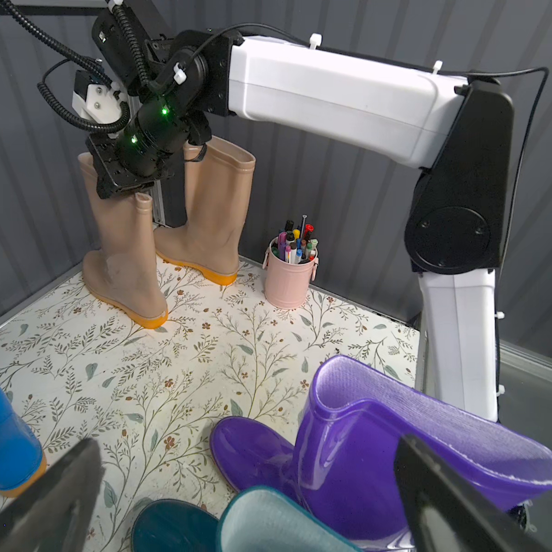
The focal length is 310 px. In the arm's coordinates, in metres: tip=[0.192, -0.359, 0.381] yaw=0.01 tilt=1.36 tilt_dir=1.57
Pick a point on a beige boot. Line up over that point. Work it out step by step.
Beige boot: at (124, 257)
Spot straight below the gripper: (234, 538)
Error right in the image ≈ -0.179 m
Error up in the image ≈ 0.352 m
Image right, in the arm's axes = (cos(yaw), sin(yaw)) = (cos(0.01), sin(0.01)) = (1.000, 0.010)
Image up, in the arm's axes = (-sin(yaw), cos(yaw)) = (-0.010, 1.000)
Move = error right × image right + error up × image up = -0.179 × (1.000, 0.010) + 0.352 × (-0.010, 1.000) = (-0.183, 0.350) m
New position = tip + move = (0.192, -0.359) + (-0.183, 0.350) = (0.009, -0.009) m
Length of the move = √((-0.183)² + 0.350²) = 0.395 m
Lined up before the move (within 0.02 m)? 0.395 ≥ 0.02, so no
